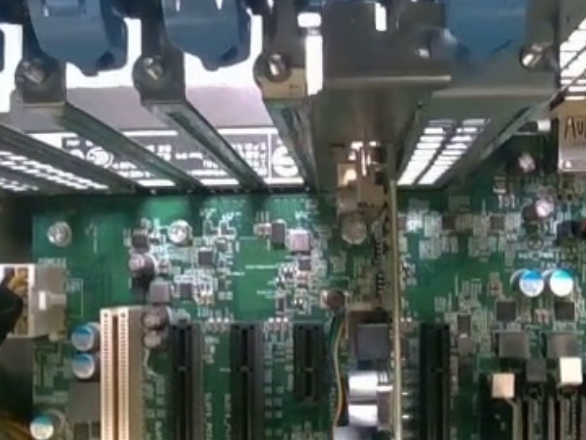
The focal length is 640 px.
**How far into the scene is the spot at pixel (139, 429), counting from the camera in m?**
0.209 m.

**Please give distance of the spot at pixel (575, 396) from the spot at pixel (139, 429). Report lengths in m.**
0.142 m.

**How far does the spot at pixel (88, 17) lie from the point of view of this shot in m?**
0.096 m.

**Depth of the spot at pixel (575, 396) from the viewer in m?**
0.196 m.

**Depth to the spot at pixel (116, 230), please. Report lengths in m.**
0.221 m.

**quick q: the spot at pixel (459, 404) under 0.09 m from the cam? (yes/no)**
No.

